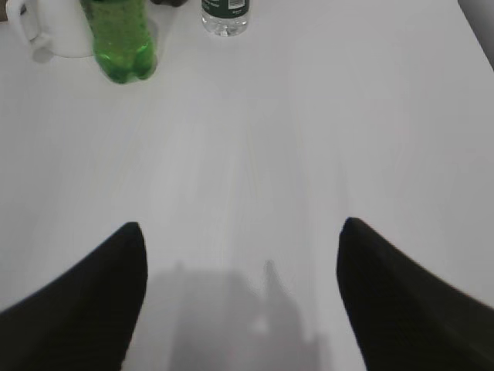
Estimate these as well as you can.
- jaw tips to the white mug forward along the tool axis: 31.4 centimetres
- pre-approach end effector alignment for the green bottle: 10.9 centimetres to the left and 3.0 centimetres up
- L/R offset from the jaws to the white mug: 17.6 centimetres to the left
